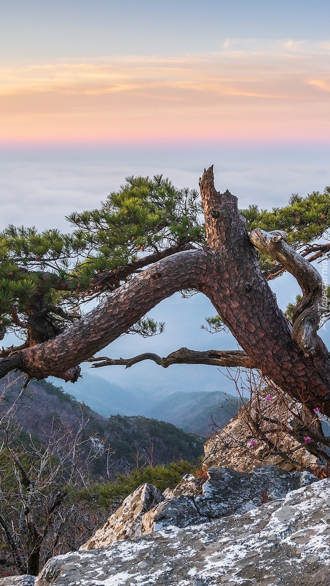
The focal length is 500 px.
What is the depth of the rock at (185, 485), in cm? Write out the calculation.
Opposite edges: (167, 499), (196, 477)
Physical size ≈ 26.1 cm
Apparent size = √((196 − 167)² + (499 − 477)²) = 36 px
Depth = focal length × physical size / apparent size = 500 × 26.1 / 36 = 362.5 cm
